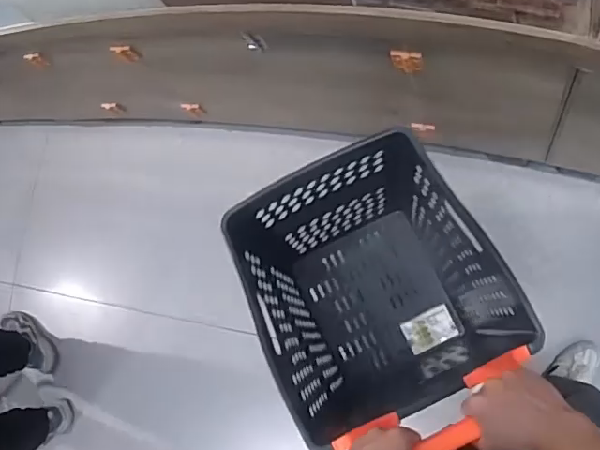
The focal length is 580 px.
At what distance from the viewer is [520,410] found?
0.508m

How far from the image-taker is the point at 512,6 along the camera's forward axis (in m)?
0.747

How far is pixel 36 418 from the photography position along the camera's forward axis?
1.613 m

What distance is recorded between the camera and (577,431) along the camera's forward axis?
461 mm

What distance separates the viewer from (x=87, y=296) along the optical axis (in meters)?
1.899

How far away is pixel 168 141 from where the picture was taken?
1.842 m

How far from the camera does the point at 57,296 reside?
1.893m

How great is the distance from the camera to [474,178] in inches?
57.64

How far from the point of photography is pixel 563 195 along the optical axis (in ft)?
4.513
